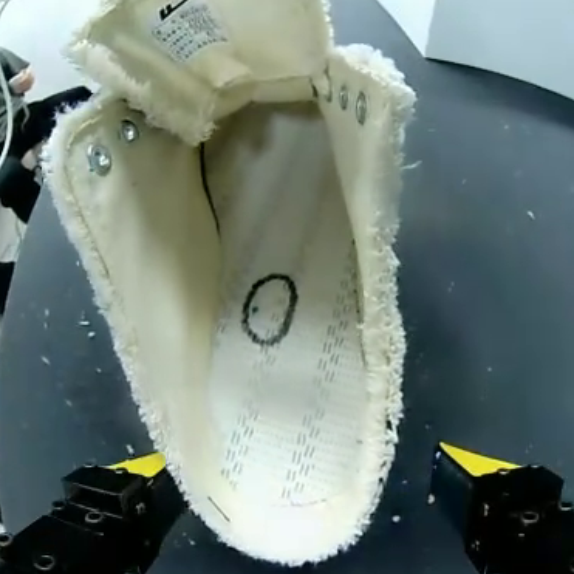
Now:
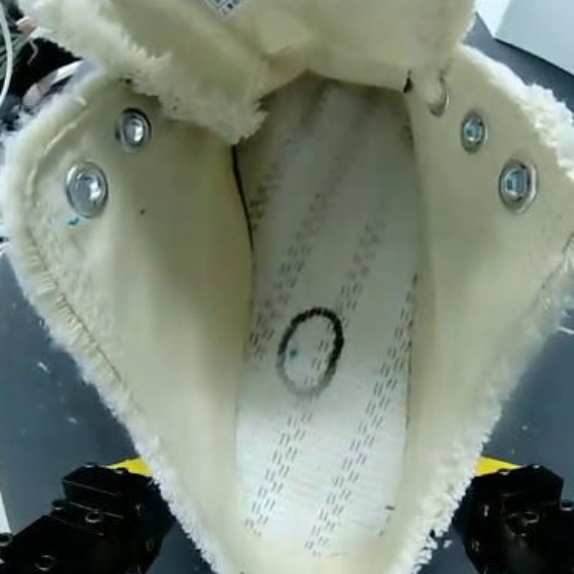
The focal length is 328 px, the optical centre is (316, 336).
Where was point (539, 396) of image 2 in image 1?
[502, 340]
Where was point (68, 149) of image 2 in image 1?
[89, 134]
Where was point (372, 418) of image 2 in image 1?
[329, 356]
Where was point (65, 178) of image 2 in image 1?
[86, 149]
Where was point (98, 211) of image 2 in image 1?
[105, 172]
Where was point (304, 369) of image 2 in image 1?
[265, 322]
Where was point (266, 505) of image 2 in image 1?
[240, 451]
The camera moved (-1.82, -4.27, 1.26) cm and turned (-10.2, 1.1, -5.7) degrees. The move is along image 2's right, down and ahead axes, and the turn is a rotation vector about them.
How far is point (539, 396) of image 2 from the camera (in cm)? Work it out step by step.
Match in image 1: (502, 340)
Lens distortion: too large to triangulate
Depth ≈ 12.6 cm
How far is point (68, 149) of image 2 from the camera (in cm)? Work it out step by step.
Match in image 1: (89, 134)
Lens distortion: too large to triangulate
Depth ≈ 3.7 cm
